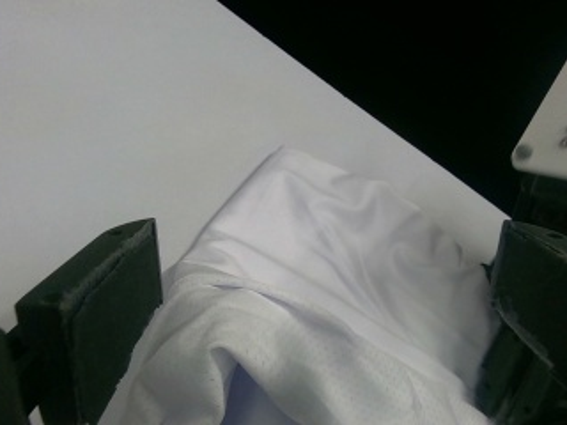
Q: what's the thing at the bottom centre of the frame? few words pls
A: white fabric
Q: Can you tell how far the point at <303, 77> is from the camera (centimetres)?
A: 41.3
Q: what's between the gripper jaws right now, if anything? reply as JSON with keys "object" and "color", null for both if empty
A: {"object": "cloth", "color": "white"}
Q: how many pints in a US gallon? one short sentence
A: There are 8 pints in a US gallon.
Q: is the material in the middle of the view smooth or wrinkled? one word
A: Wrinkled
